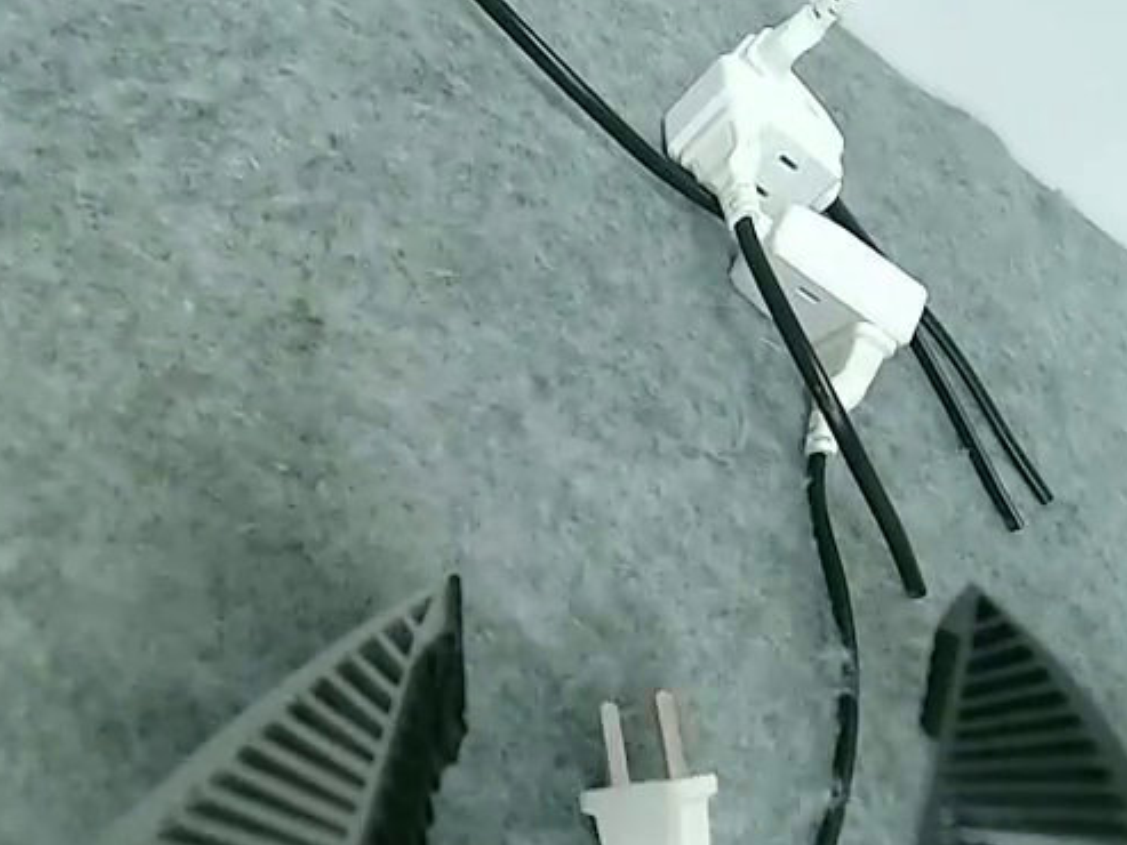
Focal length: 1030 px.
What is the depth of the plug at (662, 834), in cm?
17.2
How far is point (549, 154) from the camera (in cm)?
22.4
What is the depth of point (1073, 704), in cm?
9.8
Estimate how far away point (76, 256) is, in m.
0.160
